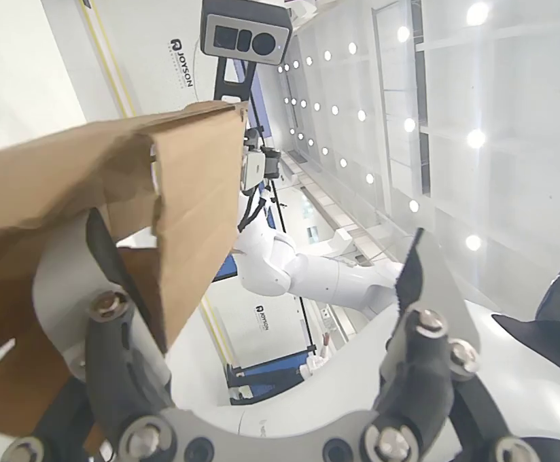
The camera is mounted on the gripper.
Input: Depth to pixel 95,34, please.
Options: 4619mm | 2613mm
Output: 2613mm
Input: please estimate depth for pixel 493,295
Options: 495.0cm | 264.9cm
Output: 495.0cm
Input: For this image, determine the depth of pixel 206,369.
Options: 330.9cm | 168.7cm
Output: 330.9cm
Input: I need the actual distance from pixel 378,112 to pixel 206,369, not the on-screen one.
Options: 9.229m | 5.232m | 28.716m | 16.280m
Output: 5.232m
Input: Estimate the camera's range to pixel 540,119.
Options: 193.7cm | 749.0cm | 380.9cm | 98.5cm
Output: 380.9cm
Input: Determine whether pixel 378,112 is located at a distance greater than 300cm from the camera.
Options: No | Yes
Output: Yes
